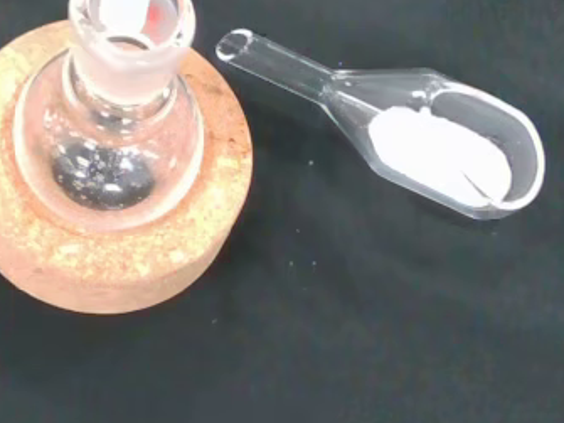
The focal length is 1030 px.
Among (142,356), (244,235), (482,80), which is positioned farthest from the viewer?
(482,80)

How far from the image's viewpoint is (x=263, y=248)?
305 mm

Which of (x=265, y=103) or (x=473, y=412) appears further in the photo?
(x=265, y=103)

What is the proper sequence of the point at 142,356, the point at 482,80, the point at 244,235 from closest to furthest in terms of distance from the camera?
the point at 142,356
the point at 244,235
the point at 482,80

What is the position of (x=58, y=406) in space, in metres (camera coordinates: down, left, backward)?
(0.052, 0.060, -0.271)

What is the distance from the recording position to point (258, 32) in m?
0.334

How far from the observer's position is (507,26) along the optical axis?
0.360 metres

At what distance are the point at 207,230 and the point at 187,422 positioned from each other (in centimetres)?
5.4

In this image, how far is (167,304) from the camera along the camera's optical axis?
0.953 feet

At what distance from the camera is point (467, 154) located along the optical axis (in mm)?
323

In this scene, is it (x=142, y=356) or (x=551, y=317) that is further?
(x=551, y=317)

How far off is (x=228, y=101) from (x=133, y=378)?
0.081 meters

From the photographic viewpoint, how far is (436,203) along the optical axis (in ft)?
1.068

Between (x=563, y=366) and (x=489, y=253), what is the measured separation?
0.133 feet

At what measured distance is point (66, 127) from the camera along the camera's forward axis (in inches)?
10.02

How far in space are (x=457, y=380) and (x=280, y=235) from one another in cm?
6.7

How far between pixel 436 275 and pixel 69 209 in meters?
0.116

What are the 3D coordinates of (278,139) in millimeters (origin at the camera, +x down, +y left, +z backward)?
(-22, 1, -320)

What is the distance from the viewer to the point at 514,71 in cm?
35.3

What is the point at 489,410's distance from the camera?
0.303 meters

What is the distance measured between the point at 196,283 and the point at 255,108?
0.203 ft

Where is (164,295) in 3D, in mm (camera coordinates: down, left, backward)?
(24, 33, -285)

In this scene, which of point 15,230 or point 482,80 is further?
point 482,80
